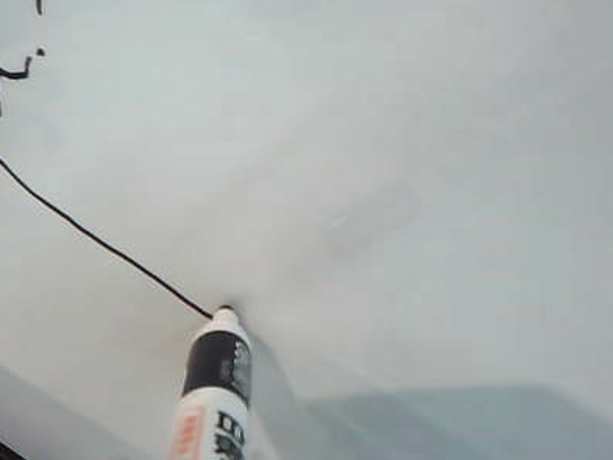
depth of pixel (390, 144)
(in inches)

About 5.6 inches.

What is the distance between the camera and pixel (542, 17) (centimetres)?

About 11.5 centimetres.

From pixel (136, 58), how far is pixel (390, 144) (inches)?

About 2.6 inches.

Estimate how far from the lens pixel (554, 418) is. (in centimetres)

About 15.6 centimetres.

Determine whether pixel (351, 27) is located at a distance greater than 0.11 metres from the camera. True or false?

True.

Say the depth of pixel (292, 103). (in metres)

About 0.149 metres.

